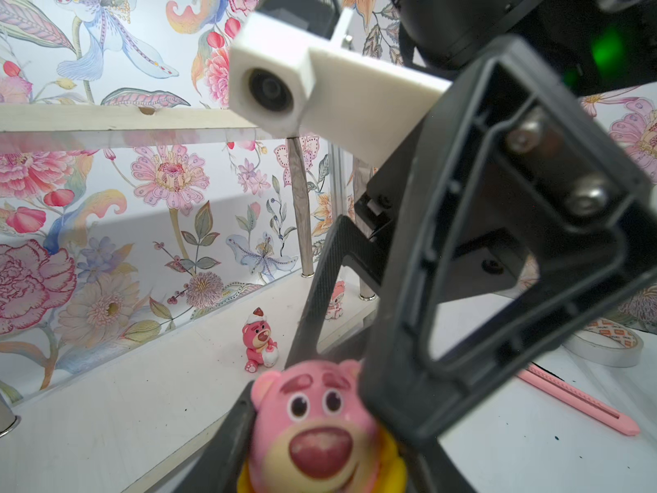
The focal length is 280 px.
the depth at the spot at [300, 94]? Tell me briefly.
Answer:
Maybe 10.6 cm.
How far apart, point to point, are the spot at [601, 411] and the yellow-maned toy at [317, 431]? Tell me briefly.
Answer:
Around 44.6 cm, point to point.
How far off is the yellow-maned toy at [317, 431] from whoever took this picture? Tell me briefly.
Answer:
I'd say 6.9 cm.
Does the spot at [601, 411] fall at a range of less than 20 cm from the camera?
Answer:
No.
What's the camera's distance to the spot at [336, 271]? Tell me briefly.
Answer:
12.8 cm or so.
Along the viewing direction, how far away is the spot at [52, 435]? Tell me briefly.
Answer:
I'd estimate 28.8 cm.
